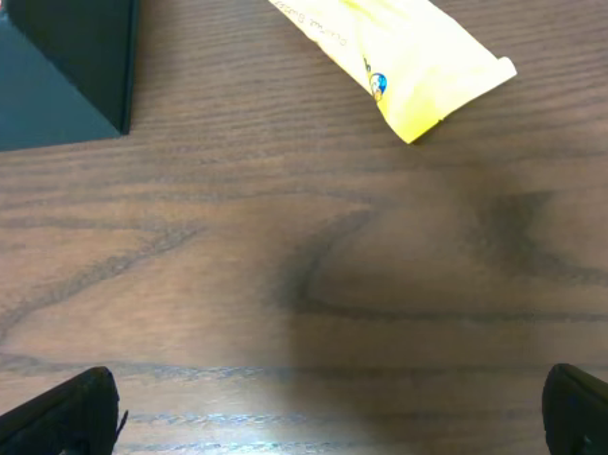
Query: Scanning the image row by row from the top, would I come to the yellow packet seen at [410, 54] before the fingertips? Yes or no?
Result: Yes.
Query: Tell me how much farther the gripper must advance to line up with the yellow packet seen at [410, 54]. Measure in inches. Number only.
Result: 5.2
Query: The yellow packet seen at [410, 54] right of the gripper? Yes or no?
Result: Yes.
